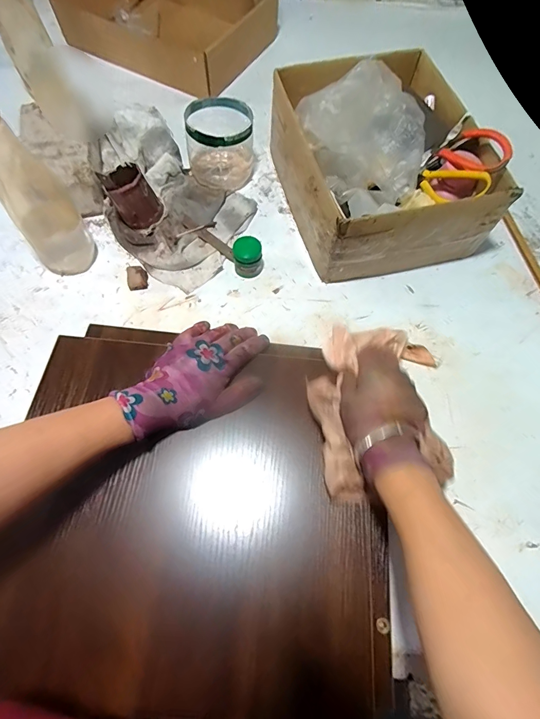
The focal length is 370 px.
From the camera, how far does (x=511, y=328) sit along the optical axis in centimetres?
52.8

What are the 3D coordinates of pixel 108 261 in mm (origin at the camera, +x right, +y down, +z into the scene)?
(-242, -147, 554)

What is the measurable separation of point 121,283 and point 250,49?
0.583 meters

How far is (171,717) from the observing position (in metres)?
0.306

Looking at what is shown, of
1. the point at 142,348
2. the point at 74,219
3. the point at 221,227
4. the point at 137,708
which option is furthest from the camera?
the point at 221,227

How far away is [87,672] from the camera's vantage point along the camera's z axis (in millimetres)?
315

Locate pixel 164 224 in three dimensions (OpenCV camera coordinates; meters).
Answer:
(-0.164, -0.210, 0.574)

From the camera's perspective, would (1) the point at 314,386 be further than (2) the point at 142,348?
No

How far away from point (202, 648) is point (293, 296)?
0.415m

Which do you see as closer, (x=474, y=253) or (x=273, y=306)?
(x=273, y=306)

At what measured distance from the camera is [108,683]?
313 mm

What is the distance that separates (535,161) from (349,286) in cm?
47.0

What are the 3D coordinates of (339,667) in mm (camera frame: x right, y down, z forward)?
(60, 268, 321)

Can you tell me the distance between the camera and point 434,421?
1.500ft

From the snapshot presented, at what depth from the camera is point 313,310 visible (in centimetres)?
52.2

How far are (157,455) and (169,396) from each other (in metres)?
0.070

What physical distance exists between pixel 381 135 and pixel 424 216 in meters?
0.139

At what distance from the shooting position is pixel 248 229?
57.9 cm

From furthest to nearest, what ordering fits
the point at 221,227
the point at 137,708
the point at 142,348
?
the point at 221,227
the point at 142,348
the point at 137,708

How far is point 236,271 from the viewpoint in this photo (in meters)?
0.544

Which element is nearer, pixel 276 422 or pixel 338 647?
pixel 338 647

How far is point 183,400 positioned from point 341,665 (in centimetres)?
27.7

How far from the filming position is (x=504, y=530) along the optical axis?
1.336 feet
